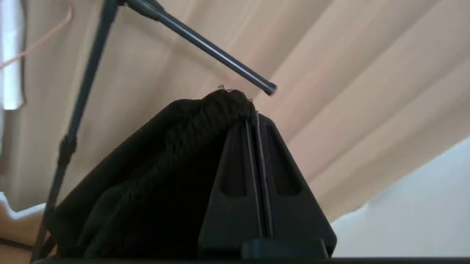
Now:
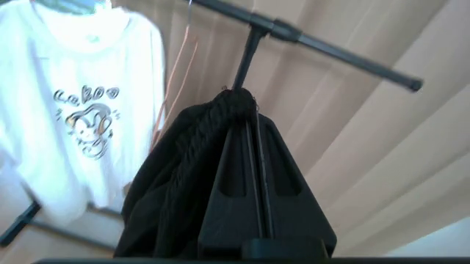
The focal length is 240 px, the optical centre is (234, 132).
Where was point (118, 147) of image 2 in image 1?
out of view
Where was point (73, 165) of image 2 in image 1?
out of view
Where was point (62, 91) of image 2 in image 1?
out of view
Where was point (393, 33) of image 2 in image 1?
[272, 45]
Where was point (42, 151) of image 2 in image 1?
out of view
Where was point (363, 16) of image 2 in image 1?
[245, 21]
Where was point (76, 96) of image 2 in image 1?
out of view
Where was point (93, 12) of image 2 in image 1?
out of view
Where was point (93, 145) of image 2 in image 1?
out of view
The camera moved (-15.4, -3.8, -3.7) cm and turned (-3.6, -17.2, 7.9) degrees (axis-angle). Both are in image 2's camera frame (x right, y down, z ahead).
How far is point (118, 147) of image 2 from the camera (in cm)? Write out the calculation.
Same point in image 1: out of view, so can't triangulate
Depth by eye ≈ 84.4 cm
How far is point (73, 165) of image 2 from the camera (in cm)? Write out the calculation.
Same point in image 1: out of view, so can't triangulate
Depth by eye ≈ 74.2 cm
